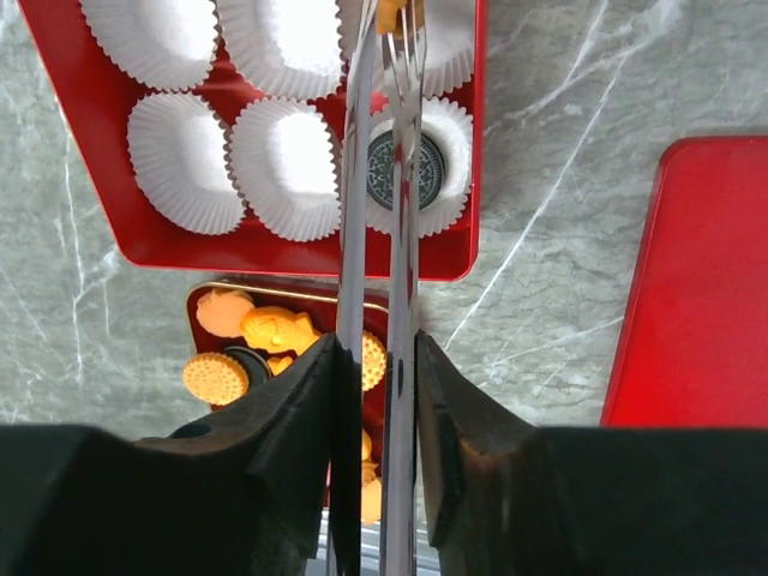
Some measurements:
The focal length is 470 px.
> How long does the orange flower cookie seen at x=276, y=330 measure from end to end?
5.4 cm.
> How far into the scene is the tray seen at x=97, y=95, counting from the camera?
24.0 cm.
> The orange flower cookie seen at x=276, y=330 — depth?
32.7 cm.
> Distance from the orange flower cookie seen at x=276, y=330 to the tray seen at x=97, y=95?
17.1 cm.
